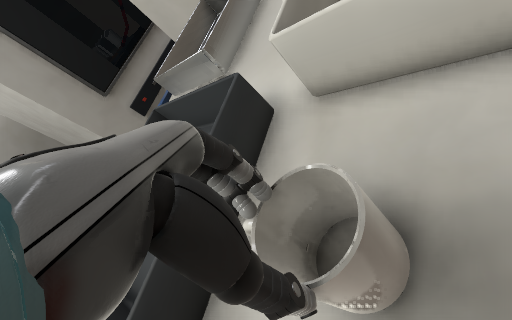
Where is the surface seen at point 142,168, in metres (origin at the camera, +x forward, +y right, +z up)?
(0.078, -0.035, -0.003)

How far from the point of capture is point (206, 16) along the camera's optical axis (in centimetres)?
89.0

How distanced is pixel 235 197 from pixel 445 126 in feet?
0.651

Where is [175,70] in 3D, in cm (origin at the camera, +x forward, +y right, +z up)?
(66.8, -21.1, 23.4)

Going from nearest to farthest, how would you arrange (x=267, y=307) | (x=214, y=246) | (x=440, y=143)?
(x=214, y=246), (x=267, y=307), (x=440, y=143)

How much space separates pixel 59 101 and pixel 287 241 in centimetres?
313.3

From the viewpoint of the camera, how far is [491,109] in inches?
8.36

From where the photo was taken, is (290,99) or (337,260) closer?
(337,260)

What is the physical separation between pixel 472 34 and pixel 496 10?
2.3 cm

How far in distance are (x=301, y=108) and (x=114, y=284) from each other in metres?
0.344

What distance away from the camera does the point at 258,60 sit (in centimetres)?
54.2

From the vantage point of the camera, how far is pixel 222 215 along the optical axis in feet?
0.295

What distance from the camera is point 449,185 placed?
20.5 centimetres

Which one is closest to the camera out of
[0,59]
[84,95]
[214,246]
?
[214,246]

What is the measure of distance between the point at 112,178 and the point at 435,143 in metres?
0.256

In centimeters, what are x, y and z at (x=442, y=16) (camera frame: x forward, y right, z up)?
(21.7, 15.8, 12.2)

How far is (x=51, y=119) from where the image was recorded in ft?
9.182

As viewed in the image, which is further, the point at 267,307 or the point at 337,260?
the point at 337,260

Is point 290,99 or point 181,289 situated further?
point 290,99

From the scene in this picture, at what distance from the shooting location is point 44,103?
2.464 metres

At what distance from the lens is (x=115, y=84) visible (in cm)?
292.2

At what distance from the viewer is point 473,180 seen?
0.197 meters

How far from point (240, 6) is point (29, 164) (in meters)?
0.715
